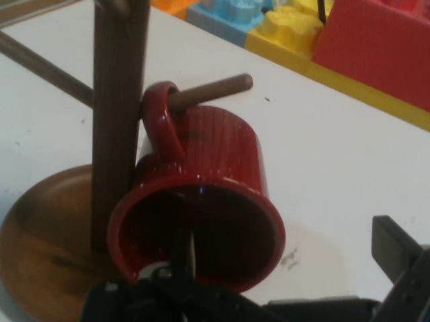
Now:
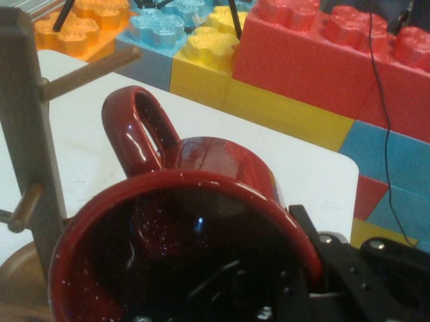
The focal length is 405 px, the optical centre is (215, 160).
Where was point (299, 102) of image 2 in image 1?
[387, 95]
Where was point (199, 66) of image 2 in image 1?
[275, 45]
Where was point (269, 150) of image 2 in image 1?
[366, 125]
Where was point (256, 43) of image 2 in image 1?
[347, 19]
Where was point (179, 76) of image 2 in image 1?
hidden
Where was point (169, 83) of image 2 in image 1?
hidden
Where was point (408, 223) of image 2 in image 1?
out of view
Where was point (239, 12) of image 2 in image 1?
out of view
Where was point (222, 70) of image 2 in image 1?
[301, 51]
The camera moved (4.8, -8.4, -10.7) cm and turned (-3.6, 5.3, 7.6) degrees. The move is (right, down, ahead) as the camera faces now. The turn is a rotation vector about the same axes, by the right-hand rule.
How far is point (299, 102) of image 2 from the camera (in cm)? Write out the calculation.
In image 1: (387, 95)
Lens distortion: small
With the camera's turn undone = (387, 95) rotated by (3.6, -5.3, -7.6) degrees = (335, 52)
Shift in y = 52 - 102 = -50 px
Pixels from centre = 52 - 160 = -108 px
Depth = (focal length * move down - pixels from centre * move ahead) / shift = (405 * (-8.4) - (-108) * (-10.7)) / (-50) = (-3402 - 1155.6) / (-50) = -4557.6 / (-50) = 91.2 cm
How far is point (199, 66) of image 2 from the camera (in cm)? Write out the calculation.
In image 1: (275, 45)
Lens distortion: small
With the camera's turn undone = (275, 45) rotated by (3.6, -5.3, -7.6) degrees = (220, 13)
Shift in y = 13 - 66 = -53 px
Pixels from centre = 13 - 160 = -147 px
Depth = (focal length * move down - pixels from centre * move ahead) / shift = (405 * (-8.4) - (-147) * (-10.7)) / (-53) = (-3402 - 1572.9) / (-53) = -4974.9 / (-53) = 93.9 cm
